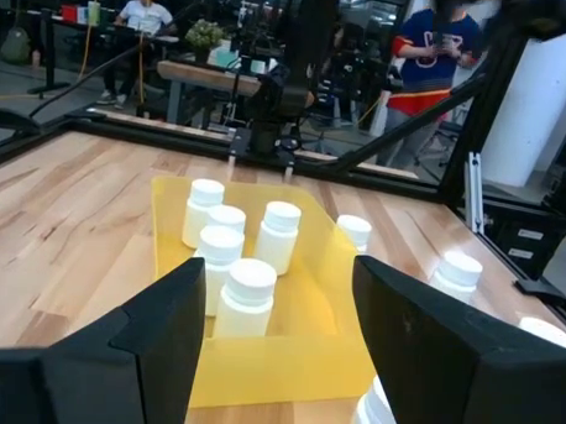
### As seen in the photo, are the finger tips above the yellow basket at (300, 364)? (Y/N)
Y.

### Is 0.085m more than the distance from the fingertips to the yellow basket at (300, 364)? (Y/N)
N.

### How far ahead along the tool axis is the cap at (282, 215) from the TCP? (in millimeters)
Approximately 275mm.

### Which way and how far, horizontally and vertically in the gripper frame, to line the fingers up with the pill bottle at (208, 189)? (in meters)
0.053m to the left / 0.073m down.

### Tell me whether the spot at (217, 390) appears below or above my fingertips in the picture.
Below.

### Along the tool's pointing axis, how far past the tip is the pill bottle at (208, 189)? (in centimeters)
Approximately 30.6cm.

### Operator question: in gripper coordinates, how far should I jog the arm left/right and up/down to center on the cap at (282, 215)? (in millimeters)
23mm to the right / 89mm down.

